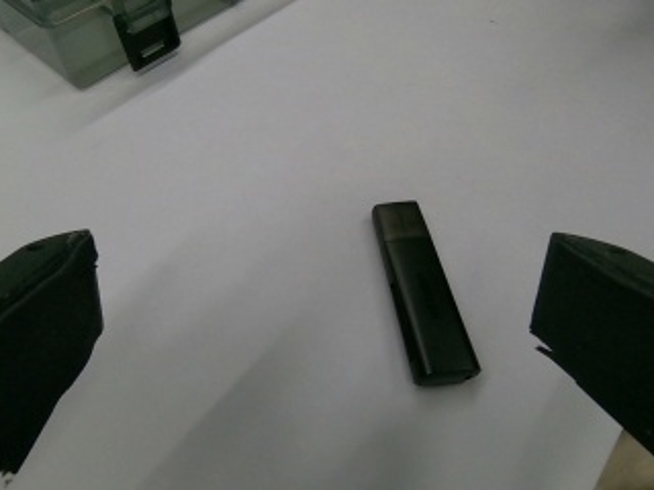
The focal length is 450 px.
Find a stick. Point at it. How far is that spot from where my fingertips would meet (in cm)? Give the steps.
Where the fingertips would meet: pixel (324, 274), depth ~ 11.4 cm
Stick: pixel (424, 297), depth ~ 13.4 cm
Forward = object depth - fingertip depth = 13.4 - 11.4 = 2.0 cm
Right of the fingertips ~ 3.2 cm
Down from the fingertips ~ 0.8 cm
Straight-line distance = sqrt(forward**2 + right**2 + down**2) = sqrt(2.0**2 + 3.2**2 + 0.8**2) = 3.9 cm
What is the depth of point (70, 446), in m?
0.119
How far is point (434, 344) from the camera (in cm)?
12.5
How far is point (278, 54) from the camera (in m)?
0.214
